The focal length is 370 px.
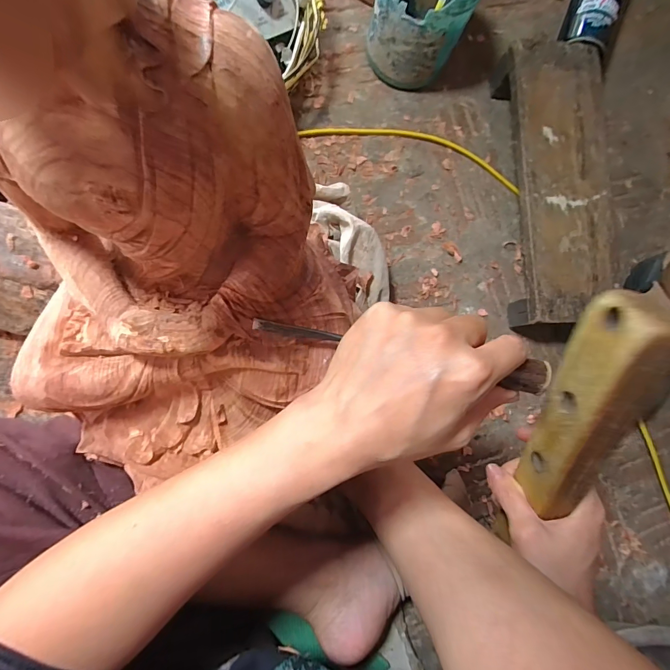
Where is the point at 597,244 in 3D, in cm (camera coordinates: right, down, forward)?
(29.0, -10.0, 41.4)

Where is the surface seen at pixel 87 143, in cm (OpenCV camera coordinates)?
(-9.2, -7.1, 13.9)

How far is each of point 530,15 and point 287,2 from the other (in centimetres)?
33.2

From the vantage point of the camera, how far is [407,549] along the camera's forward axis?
268mm

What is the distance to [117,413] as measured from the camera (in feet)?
0.82

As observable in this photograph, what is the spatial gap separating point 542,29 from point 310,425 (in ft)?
2.02

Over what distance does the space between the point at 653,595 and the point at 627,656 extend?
15.42 inches

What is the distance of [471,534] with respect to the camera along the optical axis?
0.848 ft

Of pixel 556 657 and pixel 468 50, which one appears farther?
pixel 468 50

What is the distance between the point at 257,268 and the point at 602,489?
1.620 feet

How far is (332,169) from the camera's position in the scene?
17.77 inches

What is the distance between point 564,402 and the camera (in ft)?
0.75

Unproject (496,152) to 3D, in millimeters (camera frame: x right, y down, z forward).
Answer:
(205, -232, 475)

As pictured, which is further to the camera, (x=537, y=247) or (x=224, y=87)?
(x=537, y=247)

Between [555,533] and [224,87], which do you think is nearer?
[224,87]

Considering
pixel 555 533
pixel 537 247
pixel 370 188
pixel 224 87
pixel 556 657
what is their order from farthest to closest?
pixel 370 188, pixel 537 247, pixel 555 533, pixel 556 657, pixel 224 87

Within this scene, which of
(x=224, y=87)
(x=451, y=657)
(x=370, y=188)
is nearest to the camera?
(x=224, y=87)

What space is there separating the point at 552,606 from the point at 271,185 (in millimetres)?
266

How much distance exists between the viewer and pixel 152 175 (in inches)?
5.74

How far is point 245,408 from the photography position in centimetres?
25.7

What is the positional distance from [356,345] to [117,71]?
14.4 cm

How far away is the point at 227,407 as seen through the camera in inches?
10.01

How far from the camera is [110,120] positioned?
0.440ft
